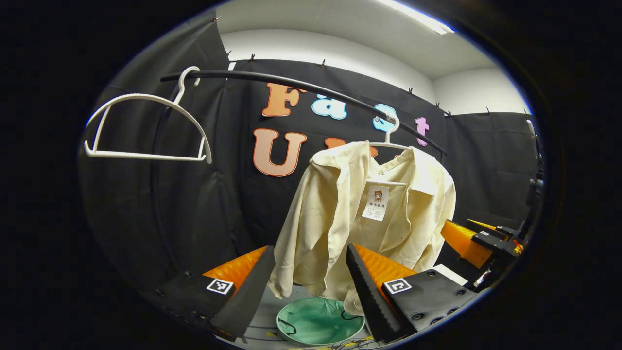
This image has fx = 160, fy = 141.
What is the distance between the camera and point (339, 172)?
328 millimetres
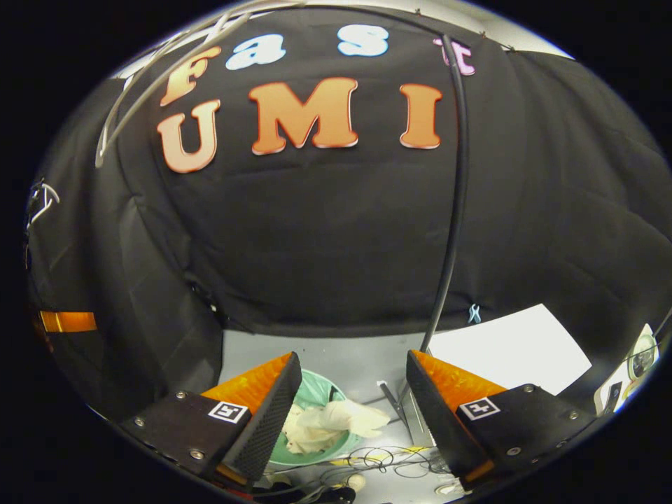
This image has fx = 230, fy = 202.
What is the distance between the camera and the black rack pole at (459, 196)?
253 millimetres
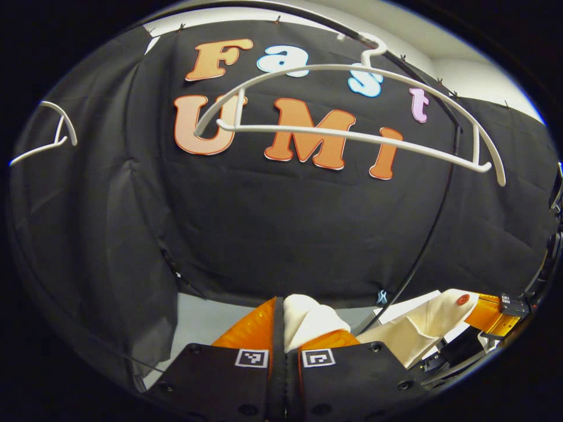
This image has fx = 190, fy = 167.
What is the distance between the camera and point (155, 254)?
808 millimetres
